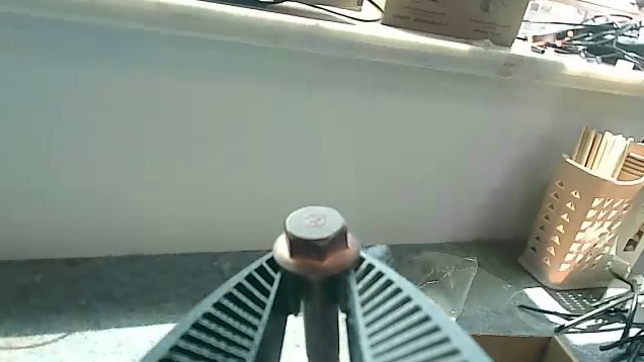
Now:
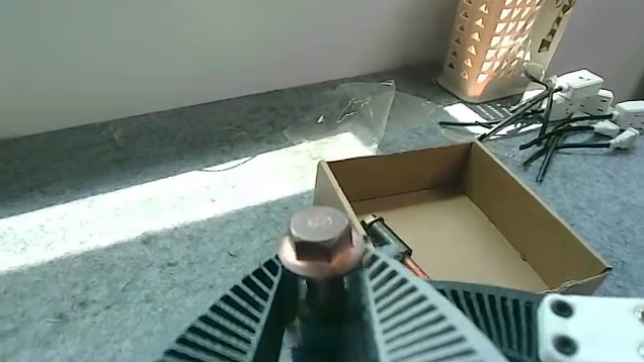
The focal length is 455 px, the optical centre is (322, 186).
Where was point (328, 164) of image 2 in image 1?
hidden
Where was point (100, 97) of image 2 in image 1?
[221, 231]
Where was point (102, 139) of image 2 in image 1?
[213, 268]
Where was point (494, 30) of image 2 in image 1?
[580, 226]
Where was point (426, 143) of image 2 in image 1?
[503, 324]
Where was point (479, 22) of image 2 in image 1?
[565, 217]
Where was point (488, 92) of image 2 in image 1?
[570, 281]
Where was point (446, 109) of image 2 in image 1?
[525, 292]
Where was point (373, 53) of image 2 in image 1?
[458, 225]
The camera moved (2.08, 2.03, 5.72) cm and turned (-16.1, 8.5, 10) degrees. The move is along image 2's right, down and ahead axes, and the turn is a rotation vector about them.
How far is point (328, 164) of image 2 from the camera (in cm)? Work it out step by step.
In image 1: hidden, so can't triangulate
Depth by eye ≈ 36.2 cm
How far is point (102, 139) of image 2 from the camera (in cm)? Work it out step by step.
In image 1: (213, 268)
Lens distortion: small
Corrected for the turn = (213, 268) rotated by (16.1, -8.5, -10) degrees = (146, 165)
Disparity in x = 146 - 102 = 44 px
Pixels from centre = 146 - 322 = -176 px
Depth = (focal length * move right - pixels from centre * move ahead) / disparity = (455 * 2.08 - (-176) * 5.72) / 44 = (946.4 - (-1006.72)) / 44 = 1953.12 / 44 = 44.4 cm
